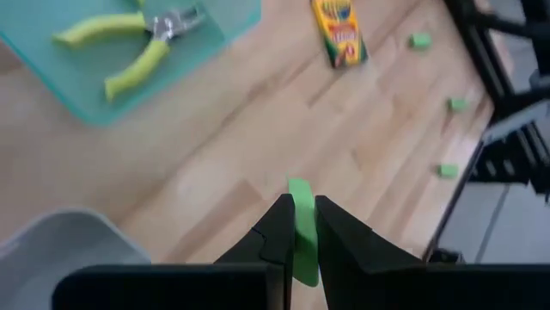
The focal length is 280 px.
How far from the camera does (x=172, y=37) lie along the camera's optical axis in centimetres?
27.2

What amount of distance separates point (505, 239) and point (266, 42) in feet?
8.62

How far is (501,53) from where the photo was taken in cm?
62.7

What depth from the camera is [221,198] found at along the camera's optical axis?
29.7 centimetres

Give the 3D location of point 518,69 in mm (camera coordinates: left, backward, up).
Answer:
(-592, -676, 216)

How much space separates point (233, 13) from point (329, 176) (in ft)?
0.76

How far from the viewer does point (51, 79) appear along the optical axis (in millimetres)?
228

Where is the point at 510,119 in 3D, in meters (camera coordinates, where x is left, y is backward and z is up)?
(-0.491, -0.581, 0.081)

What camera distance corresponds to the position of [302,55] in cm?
36.6

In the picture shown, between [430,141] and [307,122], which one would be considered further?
[430,141]

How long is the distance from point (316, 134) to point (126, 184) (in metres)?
0.23

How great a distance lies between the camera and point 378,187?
1.376ft

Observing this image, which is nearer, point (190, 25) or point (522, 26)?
point (190, 25)

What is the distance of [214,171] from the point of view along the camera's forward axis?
0.970ft

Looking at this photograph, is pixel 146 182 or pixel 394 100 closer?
pixel 146 182

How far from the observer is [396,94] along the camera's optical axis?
0.46 meters

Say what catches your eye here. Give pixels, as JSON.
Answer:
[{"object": "green block", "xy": [300, 226]}]

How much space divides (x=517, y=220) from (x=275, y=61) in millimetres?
2794
